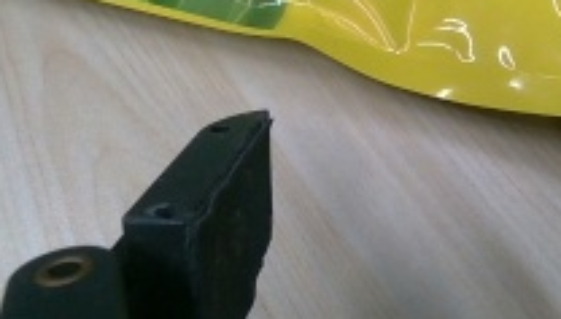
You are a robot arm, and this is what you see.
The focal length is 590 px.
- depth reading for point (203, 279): 0.069 metres.
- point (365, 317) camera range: 0.129 metres.
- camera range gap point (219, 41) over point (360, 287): 0.034 metres.
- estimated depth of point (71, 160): 0.160 metres.
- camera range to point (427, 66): 0.141 metres.
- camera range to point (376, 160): 0.143 metres.
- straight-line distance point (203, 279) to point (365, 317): 0.069 metres.
